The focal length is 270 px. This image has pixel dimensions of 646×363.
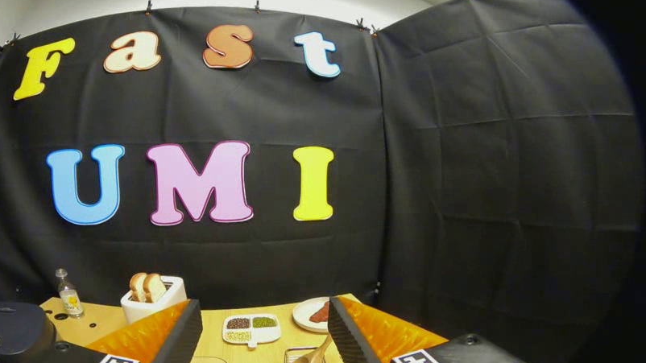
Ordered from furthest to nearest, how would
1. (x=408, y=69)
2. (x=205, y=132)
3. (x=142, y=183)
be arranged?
(x=408, y=69)
(x=205, y=132)
(x=142, y=183)

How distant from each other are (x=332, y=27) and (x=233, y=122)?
855 millimetres

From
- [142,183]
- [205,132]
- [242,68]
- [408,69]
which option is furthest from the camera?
[408,69]

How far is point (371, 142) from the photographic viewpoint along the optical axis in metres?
1.158

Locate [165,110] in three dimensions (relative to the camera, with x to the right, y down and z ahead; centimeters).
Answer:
(-53.9, -29.5, 75.4)

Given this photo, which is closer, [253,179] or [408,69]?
[253,179]

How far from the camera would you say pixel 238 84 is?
89.5 cm

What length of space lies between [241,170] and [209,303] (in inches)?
22.52

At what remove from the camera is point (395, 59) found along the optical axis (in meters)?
1.199

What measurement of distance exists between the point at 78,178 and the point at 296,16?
129.5 centimetres

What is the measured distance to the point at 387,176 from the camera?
1180 mm

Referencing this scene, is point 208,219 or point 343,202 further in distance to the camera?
point 343,202

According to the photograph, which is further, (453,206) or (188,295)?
(453,206)

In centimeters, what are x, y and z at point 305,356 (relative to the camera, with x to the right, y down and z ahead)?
(-0.8, 37.4, 38.2)

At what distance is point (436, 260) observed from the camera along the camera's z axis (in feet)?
3.069

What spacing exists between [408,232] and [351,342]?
1046 mm

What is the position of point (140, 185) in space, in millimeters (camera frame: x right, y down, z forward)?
(-598, 12, 699)

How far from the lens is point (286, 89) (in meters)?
0.988

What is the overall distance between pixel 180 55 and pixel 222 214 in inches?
28.85

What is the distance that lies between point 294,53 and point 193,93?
50.7 cm

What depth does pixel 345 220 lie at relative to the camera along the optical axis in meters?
1.056

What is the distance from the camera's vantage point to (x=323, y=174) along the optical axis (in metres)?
1.025

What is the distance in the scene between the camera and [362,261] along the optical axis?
1092mm
